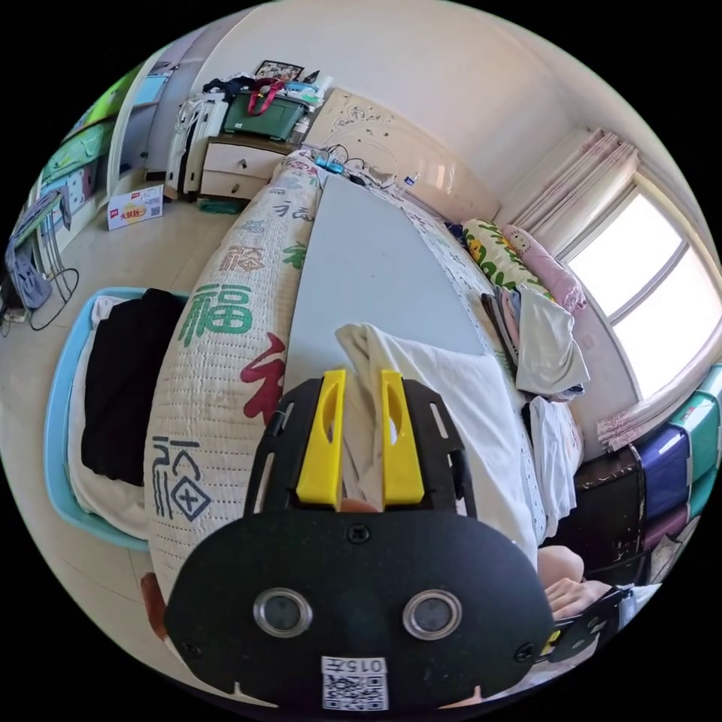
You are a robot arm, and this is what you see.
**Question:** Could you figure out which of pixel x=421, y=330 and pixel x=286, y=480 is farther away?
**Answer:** Pixel x=421, y=330.

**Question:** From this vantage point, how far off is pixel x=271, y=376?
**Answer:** 213 millimetres.

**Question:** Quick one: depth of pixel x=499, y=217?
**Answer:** 1706 millimetres.

